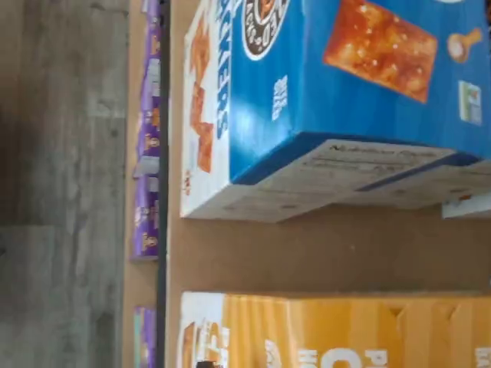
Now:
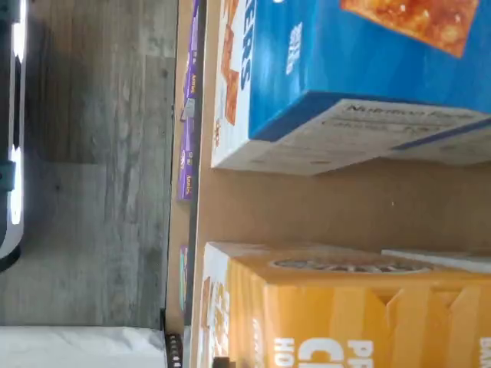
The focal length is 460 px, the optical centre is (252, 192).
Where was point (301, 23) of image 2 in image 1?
[286, 76]
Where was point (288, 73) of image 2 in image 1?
[274, 119]
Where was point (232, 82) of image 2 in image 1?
[205, 133]
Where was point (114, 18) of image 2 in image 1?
[63, 81]
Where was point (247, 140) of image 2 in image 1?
[227, 185]
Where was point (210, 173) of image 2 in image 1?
[180, 223]
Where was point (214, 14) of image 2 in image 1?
[178, 74]
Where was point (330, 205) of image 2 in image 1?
[296, 250]
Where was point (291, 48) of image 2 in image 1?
[276, 98]
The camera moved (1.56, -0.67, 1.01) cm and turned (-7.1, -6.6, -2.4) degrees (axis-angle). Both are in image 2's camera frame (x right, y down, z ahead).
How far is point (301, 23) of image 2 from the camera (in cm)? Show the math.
Match in image 1: (286, 76)
Lens distortion: small
Corrected for the turn = (286, 76) rotated by (7.1, 6.6, 2.4) degrees = (349, 13)
Disparity in x = 349 - 301 = 48 px
Pixels from centre = 349 - 252 = 97 px
Depth = (focal length × move right - pixels from centre × move ahead) / disparity = (460 × 1.56 - 97 × 1.01) / 48 = (717.6 - 97.97) / 48 = 619.63 / 48 = 12.9 cm
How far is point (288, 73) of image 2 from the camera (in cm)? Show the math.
Match in image 1: (274, 119)
Lens distortion: small
Corrected for the turn = (274, 119) rotated by (7.1, 6.6, 2.4) degrees = (333, 60)
Disparity in x = 333 - 288 = 45 px
Pixels from centre = 333 - 252 = 81 px
Depth = (focal length × move right - pixels from centre × move ahead) / disparity = (460 × 1.56 - 81 × 1.01) / 45 = (717.6 - 81.81) / 45 = 635.79 / 45 = 14.1 cm
